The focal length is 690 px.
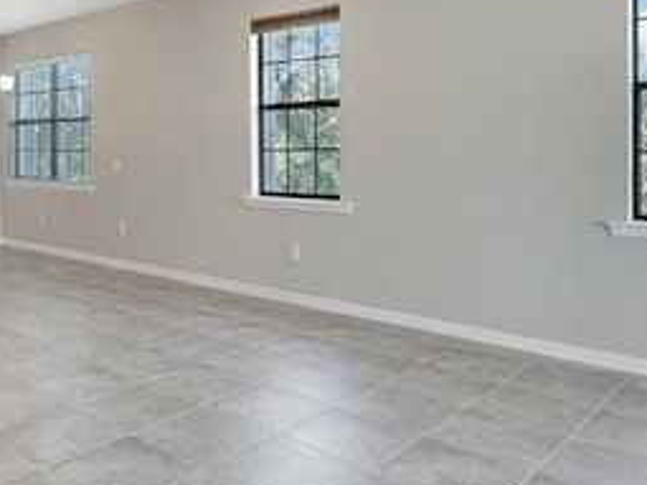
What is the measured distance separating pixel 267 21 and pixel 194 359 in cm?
289

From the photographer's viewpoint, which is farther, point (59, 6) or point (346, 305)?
point (59, 6)

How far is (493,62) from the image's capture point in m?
4.51

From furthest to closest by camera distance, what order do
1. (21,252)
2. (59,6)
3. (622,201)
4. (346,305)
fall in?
(21,252), (59,6), (346,305), (622,201)

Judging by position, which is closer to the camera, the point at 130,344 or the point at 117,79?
the point at 130,344

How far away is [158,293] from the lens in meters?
5.89

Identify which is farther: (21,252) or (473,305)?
(21,252)

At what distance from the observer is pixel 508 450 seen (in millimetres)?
3222

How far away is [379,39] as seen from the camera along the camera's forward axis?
16.3 ft

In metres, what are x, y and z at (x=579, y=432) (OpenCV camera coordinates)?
(1.08, 0.81, 3.45)

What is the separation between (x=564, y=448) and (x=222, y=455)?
1.45 metres

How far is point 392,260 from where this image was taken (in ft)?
16.8

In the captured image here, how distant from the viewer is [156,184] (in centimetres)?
658

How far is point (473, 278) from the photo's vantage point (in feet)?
15.7

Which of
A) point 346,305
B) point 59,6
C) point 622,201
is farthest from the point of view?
point 59,6

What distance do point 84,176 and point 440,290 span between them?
444cm

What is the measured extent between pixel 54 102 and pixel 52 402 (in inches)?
213

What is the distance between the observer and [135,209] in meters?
6.79

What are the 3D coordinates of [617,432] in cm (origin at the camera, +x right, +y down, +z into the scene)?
(124, 80, 348)

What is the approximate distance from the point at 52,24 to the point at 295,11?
144 inches

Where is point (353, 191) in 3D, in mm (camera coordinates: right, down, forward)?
(188, -404, 5266)

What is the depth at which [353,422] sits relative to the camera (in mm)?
3403

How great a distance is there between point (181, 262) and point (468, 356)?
2974mm
